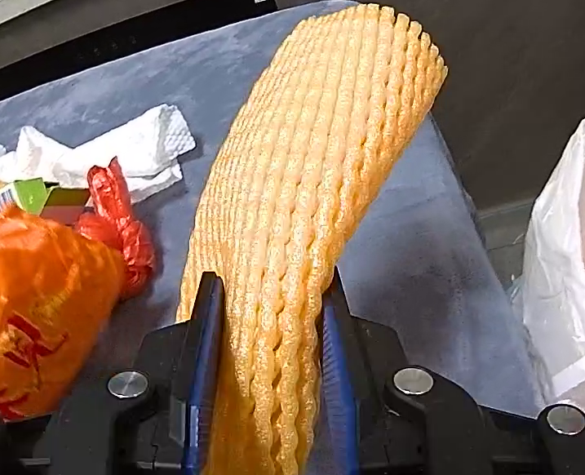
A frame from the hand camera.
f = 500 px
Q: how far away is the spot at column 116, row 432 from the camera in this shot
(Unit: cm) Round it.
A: Estimated at 7 centimeters.
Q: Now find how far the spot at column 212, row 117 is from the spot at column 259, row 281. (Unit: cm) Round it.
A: About 28 centimeters apart.
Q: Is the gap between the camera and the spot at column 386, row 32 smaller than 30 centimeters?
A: yes
